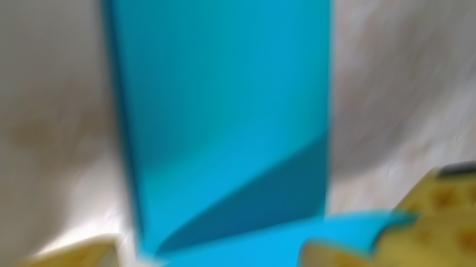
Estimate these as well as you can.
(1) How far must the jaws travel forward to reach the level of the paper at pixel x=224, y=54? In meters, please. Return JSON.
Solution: {"estimate_m": 0.050}
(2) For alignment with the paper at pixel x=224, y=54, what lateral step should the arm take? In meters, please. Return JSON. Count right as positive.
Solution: {"right_m": 0.004}
